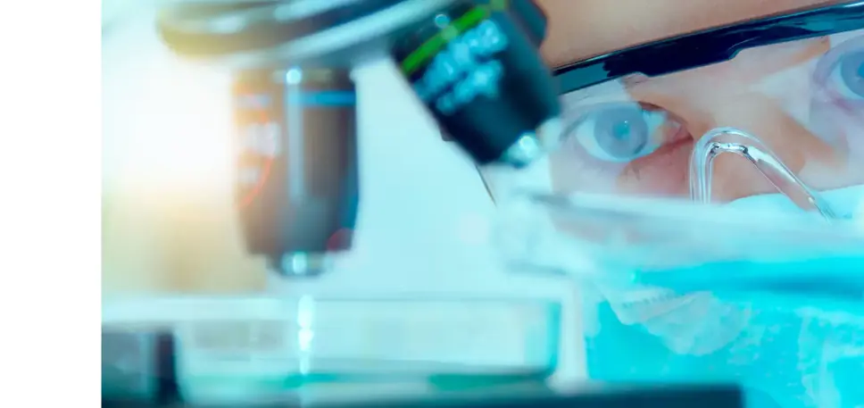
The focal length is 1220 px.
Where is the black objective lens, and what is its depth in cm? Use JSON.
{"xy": [296, 164], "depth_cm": 22.1}
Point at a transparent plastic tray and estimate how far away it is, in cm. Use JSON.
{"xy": [335, 343], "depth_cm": 23.1}
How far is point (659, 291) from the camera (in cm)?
22.8
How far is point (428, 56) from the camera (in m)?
0.22
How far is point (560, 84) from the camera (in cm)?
23.0
